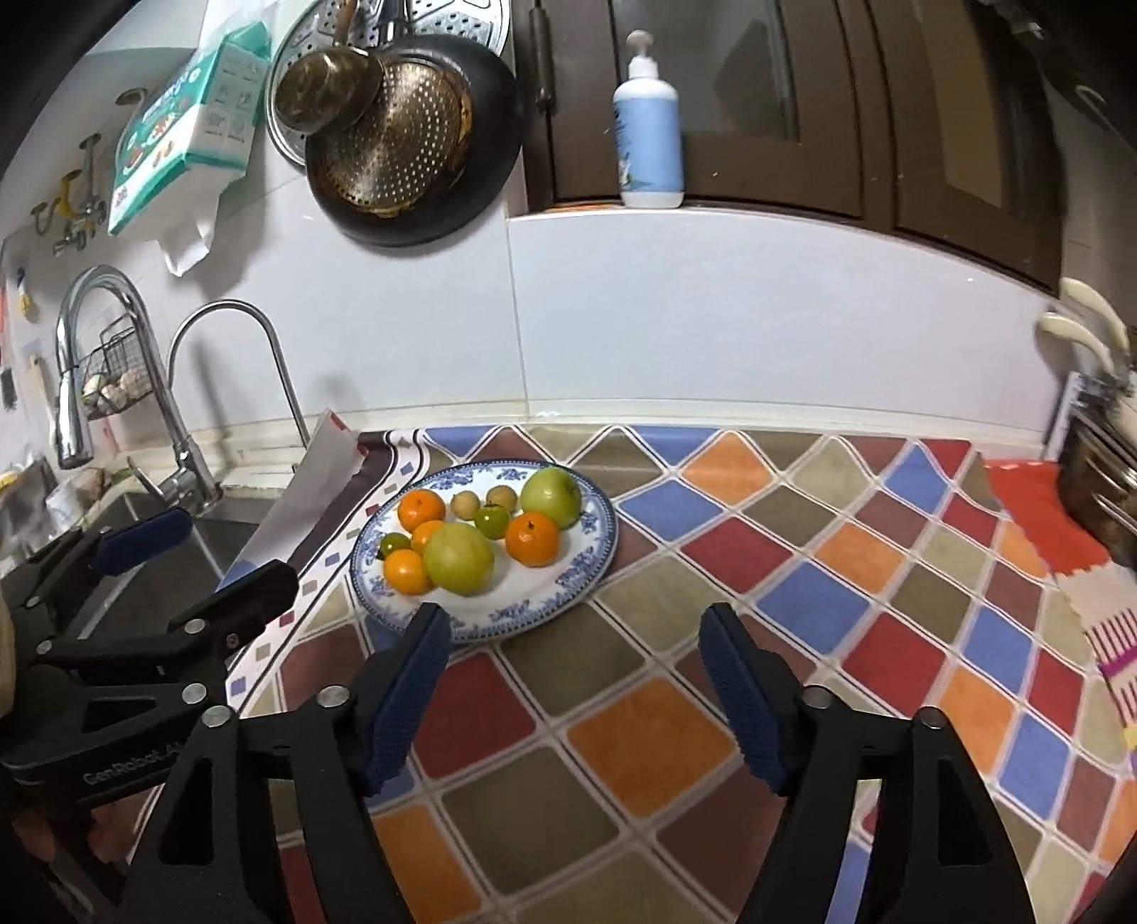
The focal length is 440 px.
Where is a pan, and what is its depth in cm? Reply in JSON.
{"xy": [424, 161], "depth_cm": 27.7}
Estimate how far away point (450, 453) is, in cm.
45.2
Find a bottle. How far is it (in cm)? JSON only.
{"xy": [649, 136], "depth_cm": 28.6}
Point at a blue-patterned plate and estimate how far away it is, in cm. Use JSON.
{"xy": [523, 598], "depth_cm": 29.1}
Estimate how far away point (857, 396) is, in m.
0.386
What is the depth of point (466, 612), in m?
0.285
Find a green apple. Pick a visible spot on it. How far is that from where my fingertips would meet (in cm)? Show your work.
Where the fingertips would meet: at (578, 609), depth: about 12.9 cm
Green apple: at (551, 492), depth: about 33.7 cm
Forward = object depth - fingertip depth = 33.7 - 12.9 = 20.8 cm
Right of the fingertips: about -2.0 cm
Down from the fingertips: about -3.4 cm
Distance = sqrt(forward^2 + right^2 + down^2) = sqrt(20.8^2 + (-2.0)^2 + (-3.4)^2) = 21.2 cm
